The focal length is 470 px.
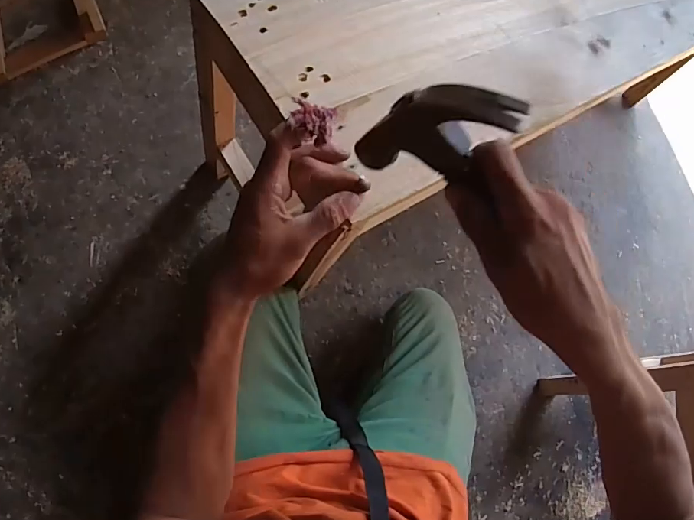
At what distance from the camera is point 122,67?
87.3 centimetres

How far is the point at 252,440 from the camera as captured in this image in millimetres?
478

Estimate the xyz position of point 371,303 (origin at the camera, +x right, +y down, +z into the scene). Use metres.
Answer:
(0.045, 0.077, 0.838)

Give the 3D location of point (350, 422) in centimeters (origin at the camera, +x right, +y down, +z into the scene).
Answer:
(1.0, 19.7, 55.6)

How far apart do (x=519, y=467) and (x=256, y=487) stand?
2.055 ft

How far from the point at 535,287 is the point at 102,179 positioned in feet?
2.617

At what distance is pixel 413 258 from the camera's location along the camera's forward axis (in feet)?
2.909

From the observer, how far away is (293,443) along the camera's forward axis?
50.4cm

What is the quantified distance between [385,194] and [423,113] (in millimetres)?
128

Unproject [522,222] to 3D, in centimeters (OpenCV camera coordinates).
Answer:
(10.2, -2.2, 25.7)

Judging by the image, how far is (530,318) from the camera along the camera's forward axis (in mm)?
270

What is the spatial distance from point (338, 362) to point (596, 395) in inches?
22.21

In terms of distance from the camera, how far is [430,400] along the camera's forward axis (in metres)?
0.591

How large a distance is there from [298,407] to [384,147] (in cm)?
33.9

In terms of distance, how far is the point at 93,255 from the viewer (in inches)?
29.72

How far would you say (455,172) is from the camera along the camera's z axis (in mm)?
282

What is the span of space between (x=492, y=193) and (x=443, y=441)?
14.88 inches

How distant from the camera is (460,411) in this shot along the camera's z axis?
0.592m
